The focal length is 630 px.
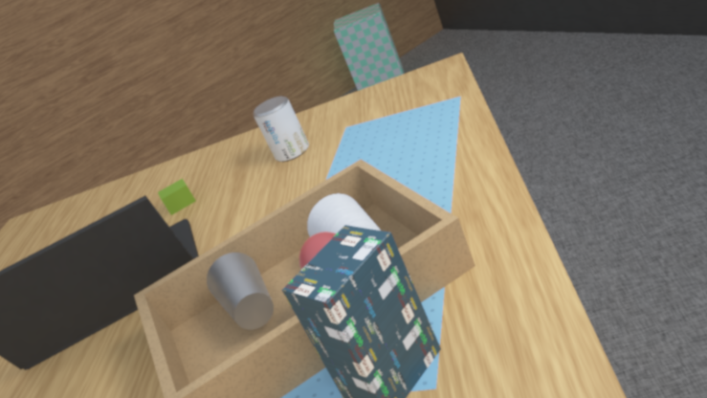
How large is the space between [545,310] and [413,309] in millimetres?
147

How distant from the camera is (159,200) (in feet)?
4.332

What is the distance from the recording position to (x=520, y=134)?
2.842m

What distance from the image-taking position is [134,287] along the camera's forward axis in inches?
37.35

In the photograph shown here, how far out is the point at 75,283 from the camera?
89.0 cm

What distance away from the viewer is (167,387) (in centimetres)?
67.7

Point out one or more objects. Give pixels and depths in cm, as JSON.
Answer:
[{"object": "box", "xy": [364, 319], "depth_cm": 58.5}, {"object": "block", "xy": [176, 196], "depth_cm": 122.6}, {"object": "laptop", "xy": [71, 285], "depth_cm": 88.9}, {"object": "can", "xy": [281, 128], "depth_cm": 119.9}]

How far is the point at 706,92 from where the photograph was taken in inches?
101.20

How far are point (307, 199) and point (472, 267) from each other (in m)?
0.274

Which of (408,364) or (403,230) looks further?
(403,230)

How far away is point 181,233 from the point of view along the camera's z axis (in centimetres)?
112.2

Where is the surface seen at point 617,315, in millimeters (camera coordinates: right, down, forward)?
(755, 332, 1810)

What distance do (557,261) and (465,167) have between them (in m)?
0.279

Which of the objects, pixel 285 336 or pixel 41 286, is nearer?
pixel 285 336

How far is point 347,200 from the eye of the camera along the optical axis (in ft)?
2.844

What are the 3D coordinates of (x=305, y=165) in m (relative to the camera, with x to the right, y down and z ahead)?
(-0.091, -0.064, 1.195)

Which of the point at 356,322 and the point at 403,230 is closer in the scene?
the point at 356,322

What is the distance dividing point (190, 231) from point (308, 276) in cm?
58.6
